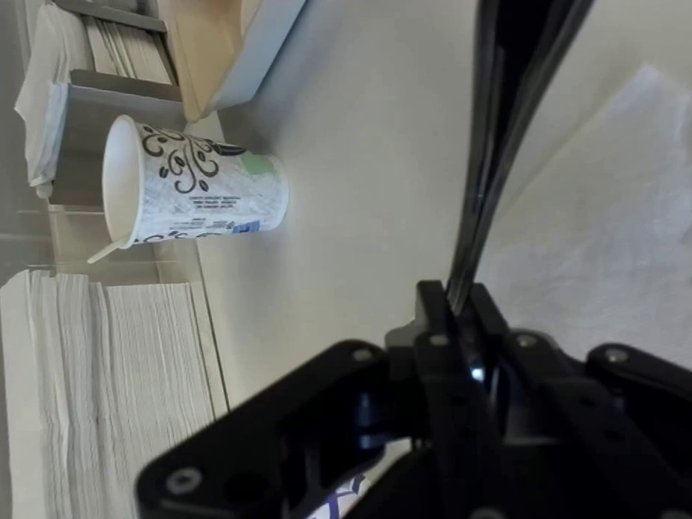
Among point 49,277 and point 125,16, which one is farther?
point 125,16

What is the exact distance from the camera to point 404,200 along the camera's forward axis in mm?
308

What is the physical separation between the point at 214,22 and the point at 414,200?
279 mm

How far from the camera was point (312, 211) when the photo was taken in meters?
0.385

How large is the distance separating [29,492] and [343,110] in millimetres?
378

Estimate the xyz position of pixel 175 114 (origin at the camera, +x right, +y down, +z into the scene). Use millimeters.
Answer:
(-176, -150, 561)

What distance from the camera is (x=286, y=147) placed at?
1.341 ft

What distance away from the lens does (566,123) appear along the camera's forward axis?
22.9 cm

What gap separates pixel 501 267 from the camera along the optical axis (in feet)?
0.843

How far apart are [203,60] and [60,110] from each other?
15.8cm

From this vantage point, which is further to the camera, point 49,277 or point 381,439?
point 49,277

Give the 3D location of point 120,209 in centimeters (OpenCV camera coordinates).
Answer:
(-15.9, -3.5, 38.4)

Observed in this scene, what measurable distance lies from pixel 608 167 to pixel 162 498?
0.202m

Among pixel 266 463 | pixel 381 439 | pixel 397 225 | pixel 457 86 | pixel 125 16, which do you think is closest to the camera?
pixel 266 463

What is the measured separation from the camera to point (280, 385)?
0.358 feet

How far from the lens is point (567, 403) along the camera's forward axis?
0.096m

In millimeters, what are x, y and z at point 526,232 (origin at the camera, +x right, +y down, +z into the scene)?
(82, -12, 245)

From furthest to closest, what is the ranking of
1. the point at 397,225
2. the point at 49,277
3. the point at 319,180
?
the point at 49,277 → the point at 319,180 → the point at 397,225

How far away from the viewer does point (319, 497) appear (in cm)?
10.9

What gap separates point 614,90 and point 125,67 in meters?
0.492

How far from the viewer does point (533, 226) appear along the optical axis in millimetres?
243

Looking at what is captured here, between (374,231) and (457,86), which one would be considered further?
(374,231)

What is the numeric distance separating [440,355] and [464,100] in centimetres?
18.6
